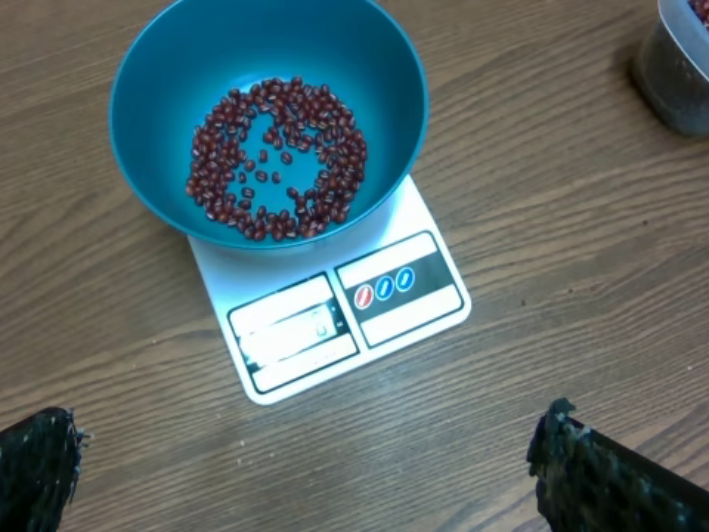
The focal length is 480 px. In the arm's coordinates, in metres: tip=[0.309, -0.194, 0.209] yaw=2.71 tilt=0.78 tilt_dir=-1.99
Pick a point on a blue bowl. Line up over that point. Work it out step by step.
Blue bowl: pixel (216, 45)
Where the gripper would land: (315, 432)
Gap right in the picture ≈ -0.062 m
Gap up in the picture ≈ 0.228 m
Picture right, in the arm's axes = (cos(yaw), sin(yaw)) = (cos(2.71), sin(2.71)) = (-0.908, 0.418)
Picture up, in the arm's axes = (-sin(yaw), cos(yaw)) = (-0.418, -0.908)
Move = gap right × picture right + gap up × picture up = -0.062 × (-0.908, 0.418) + 0.228 × (-0.418, -0.908) = (-0.039, -0.233) m
New position = tip + move = (0.309, -0.194) + (-0.039, -0.233) = (0.270, -0.427) m
Length of the move = √((-0.039)² + (-0.233)²) = 0.236 m
Already lined up (within 0.02 m)? 0.236 ≥ 0.02, so no
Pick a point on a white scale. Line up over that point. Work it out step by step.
White scale: pixel (325, 305)
Where the gripper would land: (315, 432)
Gap right in the picture ≈ 0.007 m
Gap up in the picture ≈ 0.076 m
Picture right, in the arm's axes = (cos(yaw), sin(yaw)) = (cos(2.71), sin(2.71)) = (-0.908, 0.418)
Picture up, in the arm's axes = (-sin(yaw), cos(yaw)) = (-0.418, -0.908)
Move = gap right × picture right + gap up × picture up = 0.007 × (-0.908, 0.418) + 0.076 × (-0.418, -0.908) = (-0.038, -0.066) m
New position = tip + move = (0.309, -0.194) + (-0.038, -0.066) = (0.271, -0.260) m
Length of the move = √((-0.038)² + (-0.066)²) = 0.076 m
Already lined up (within 0.02 m)? 0.076 ≥ 0.02, so no
